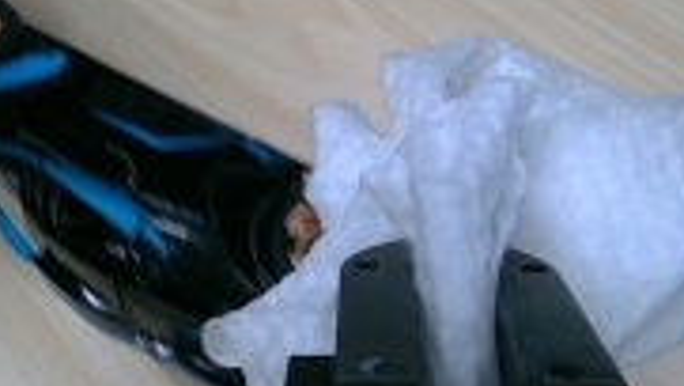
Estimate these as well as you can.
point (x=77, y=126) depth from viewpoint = 16 centimeters
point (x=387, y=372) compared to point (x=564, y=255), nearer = Point (x=387, y=372)
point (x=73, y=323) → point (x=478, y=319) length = 14 centimeters
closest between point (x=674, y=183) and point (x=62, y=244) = Point (x=674, y=183)
